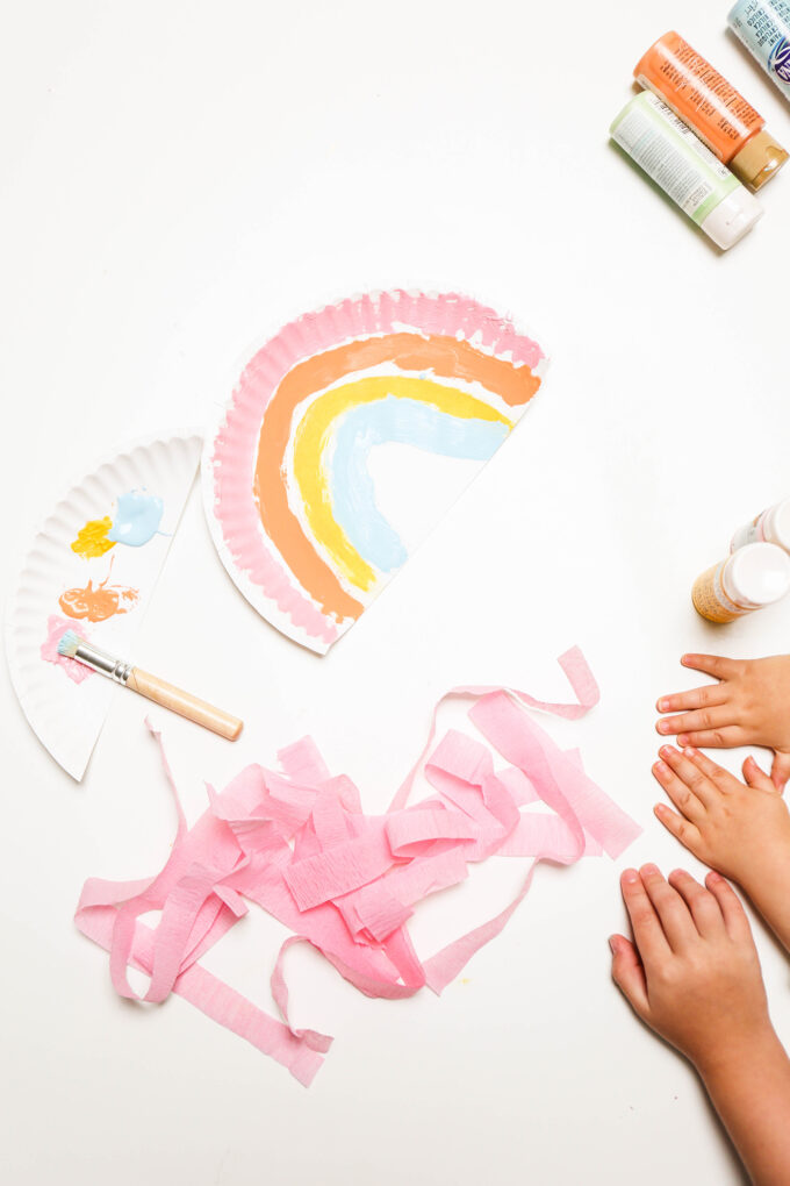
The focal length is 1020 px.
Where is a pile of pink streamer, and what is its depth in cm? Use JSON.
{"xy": [356, 866], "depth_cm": 61.8}
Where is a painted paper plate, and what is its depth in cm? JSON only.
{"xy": [356, 448], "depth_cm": 64.9}
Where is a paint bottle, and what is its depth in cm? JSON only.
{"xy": [684, 170], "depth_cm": 64.6}
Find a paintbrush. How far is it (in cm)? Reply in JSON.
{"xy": [150, 687], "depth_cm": 62.5}
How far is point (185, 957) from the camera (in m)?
0.613
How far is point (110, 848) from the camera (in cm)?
62.9
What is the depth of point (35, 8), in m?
0.681
